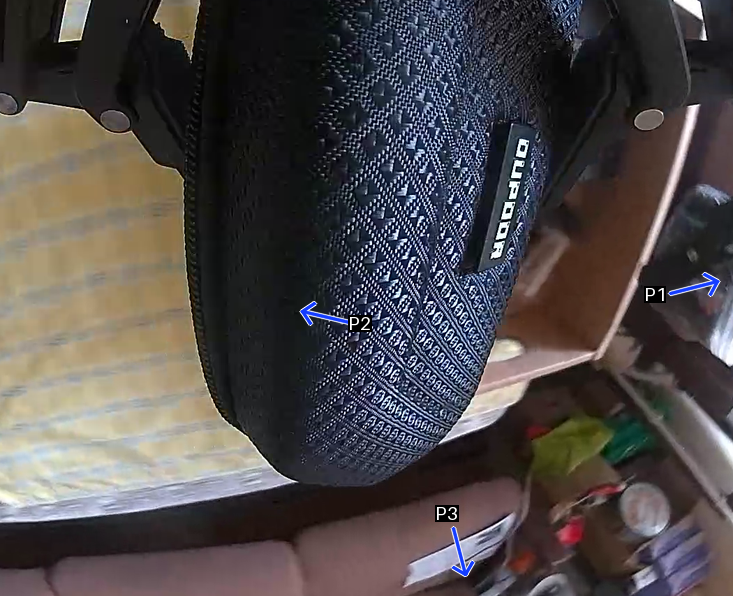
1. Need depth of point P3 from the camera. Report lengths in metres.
1.207 metres
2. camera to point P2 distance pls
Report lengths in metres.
0.070 metres
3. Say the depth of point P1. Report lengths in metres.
0.165 metres
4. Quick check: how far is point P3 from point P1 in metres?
1.414 metres
